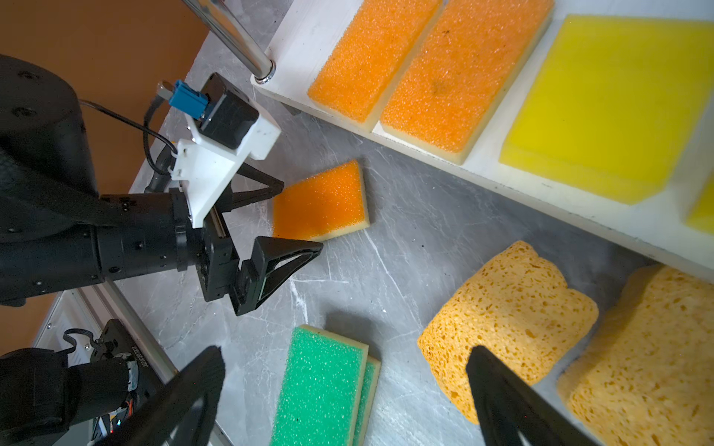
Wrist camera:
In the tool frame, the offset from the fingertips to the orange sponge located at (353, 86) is 0.3 inches right, 3.3 inches up and 6.8 inches forward.
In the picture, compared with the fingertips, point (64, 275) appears higher.
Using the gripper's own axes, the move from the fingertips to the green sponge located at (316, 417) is 1.0 inches left, 5.5 inches down and 2.0 inches forward.
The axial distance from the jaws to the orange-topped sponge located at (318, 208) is 7.3 inches.
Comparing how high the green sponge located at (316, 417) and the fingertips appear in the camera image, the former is lower.
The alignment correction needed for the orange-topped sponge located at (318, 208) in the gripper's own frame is 1.2 inches left and 1.1 inches down.
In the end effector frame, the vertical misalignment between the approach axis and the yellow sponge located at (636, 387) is 2.4 inches down.
